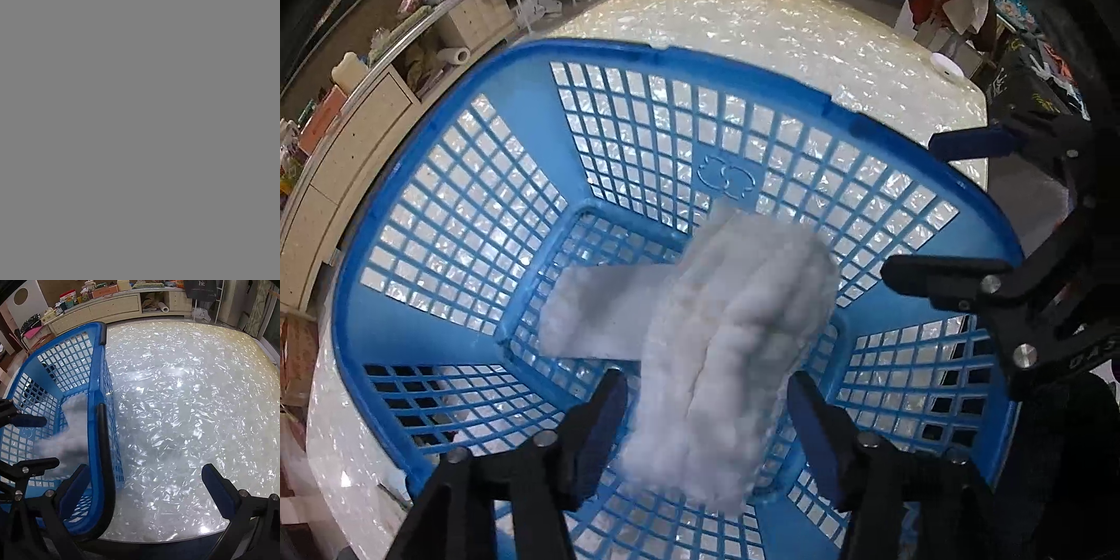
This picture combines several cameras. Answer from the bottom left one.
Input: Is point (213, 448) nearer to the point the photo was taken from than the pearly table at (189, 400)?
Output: yes
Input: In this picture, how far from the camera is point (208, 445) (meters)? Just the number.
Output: 0.201
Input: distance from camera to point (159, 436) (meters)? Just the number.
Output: 0.219
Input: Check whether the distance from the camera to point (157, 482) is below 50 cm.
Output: yes
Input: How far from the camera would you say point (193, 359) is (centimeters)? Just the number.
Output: 28.5
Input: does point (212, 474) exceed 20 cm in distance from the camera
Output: no
